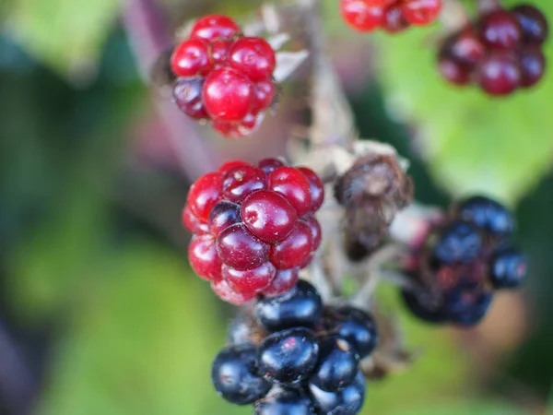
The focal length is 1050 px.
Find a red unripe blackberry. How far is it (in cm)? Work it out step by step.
Location: (252, 227)
Edge pixels: (212, 284), (297, 168)
Span in the image = √((297 - 212)² + (284 - 168)²) = 144 px
Real span ≈ 1.2 cm
Depth = focal length × real span / span in the image = 1050 × 1.2 / 144 = 8.8 cm
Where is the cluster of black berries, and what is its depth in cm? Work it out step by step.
Location: (464, 264)
Edge pixels: (423, 319), (506, 209)
Span in the image = √((506 - 423)² + (319 - 209)²) = 138 px
Real span ≈ 1.3 cm
Depth = focal length × real span / span in the image = 1050 × 1.3 / 138 = 9.9 cm
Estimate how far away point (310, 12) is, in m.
0.10
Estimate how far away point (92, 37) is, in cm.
13.6
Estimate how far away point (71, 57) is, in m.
0.14
